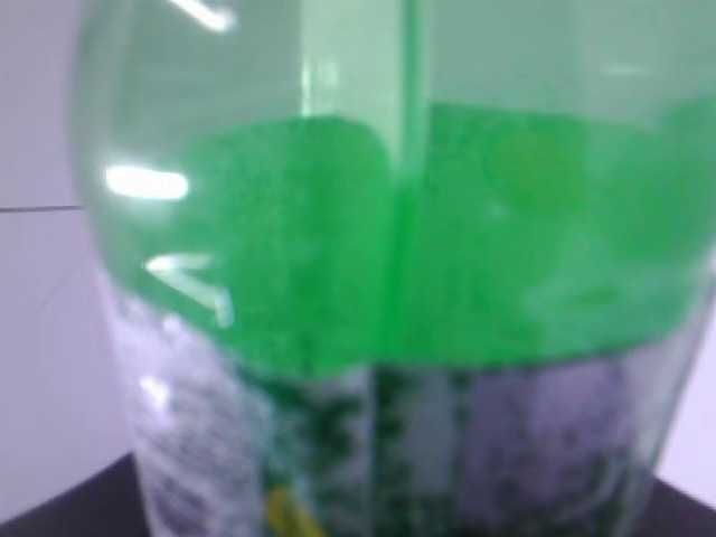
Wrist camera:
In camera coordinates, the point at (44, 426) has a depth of 44.3 cm.
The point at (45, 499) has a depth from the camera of 45.7 cm.
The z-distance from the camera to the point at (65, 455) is 45.2 cm.
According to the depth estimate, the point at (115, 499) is 6.8 cm from the camera.
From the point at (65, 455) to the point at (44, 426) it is 3.1 cm.
